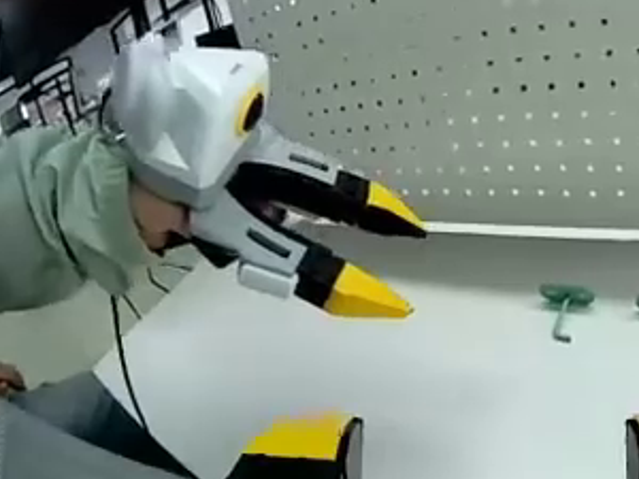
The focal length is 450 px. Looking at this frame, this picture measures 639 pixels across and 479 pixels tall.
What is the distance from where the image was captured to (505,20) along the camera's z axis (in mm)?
307

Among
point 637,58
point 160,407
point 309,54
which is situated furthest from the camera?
point 309,54

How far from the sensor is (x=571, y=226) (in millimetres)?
374

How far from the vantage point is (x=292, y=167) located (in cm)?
27.6

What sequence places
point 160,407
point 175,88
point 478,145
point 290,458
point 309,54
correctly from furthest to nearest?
point 309,54 → point 160,407 → point 478,145 → point 175,88 → point 290,458

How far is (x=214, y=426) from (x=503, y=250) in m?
0.319

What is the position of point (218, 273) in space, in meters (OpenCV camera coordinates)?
(-0.143, 0.047, 0.617)

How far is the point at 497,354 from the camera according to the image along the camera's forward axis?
30.7cm

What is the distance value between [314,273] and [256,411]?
186 millimetres

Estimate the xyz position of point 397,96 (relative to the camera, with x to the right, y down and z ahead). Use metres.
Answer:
(0.071, -0.139, 0.421)

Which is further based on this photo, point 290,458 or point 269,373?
point 269,373

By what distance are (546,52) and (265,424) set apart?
1.233 feet

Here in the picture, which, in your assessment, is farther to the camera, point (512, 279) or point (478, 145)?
point (478, 145)

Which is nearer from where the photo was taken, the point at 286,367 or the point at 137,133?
the point at 137,133

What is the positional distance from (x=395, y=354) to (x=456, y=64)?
9.93 inches

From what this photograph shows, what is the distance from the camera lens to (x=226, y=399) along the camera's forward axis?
394 millimetres

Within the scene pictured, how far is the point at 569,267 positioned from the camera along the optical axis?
34.7 centimetres

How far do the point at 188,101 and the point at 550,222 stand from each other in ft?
1.121

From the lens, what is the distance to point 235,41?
265.8 centimetres

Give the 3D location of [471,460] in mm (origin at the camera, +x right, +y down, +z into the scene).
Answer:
(84, 140, 246)

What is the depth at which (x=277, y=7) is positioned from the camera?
1.509 ft

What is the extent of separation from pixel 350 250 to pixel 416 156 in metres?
0.138

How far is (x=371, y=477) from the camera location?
26.7 cm
